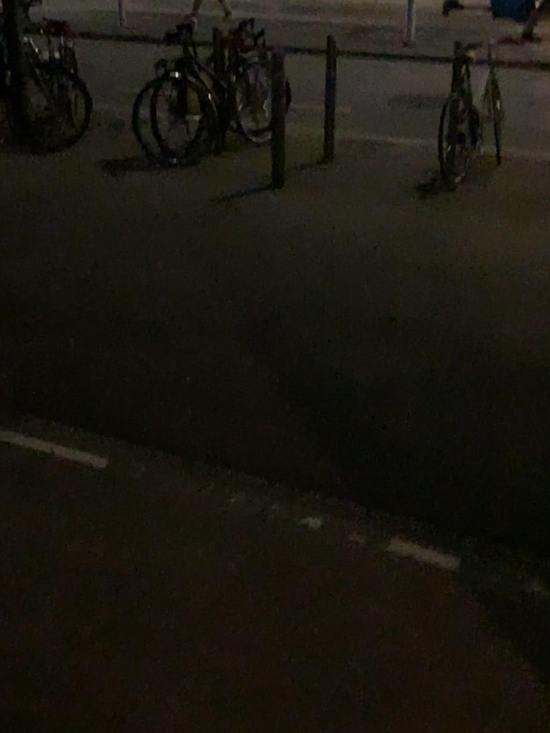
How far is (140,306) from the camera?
14.6 feet

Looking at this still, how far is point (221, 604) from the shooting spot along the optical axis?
2.28 meters

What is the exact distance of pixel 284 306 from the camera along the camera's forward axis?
14.8 feet

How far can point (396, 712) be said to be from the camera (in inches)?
77.7

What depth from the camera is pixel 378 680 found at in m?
2.05

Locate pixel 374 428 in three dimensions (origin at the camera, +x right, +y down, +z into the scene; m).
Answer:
(0.35, 0.22, 3.41)

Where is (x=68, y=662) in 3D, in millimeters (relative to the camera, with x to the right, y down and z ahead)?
(-447, 638, 2085)

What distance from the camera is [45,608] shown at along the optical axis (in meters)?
2.25

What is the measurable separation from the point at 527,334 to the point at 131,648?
269cm

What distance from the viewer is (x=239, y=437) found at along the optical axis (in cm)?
334

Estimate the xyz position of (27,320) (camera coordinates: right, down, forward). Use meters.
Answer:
(-1.11, -0.21, 4.26)

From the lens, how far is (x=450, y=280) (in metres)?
4.90

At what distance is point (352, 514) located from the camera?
2.71 meters

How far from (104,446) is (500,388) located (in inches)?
63.6
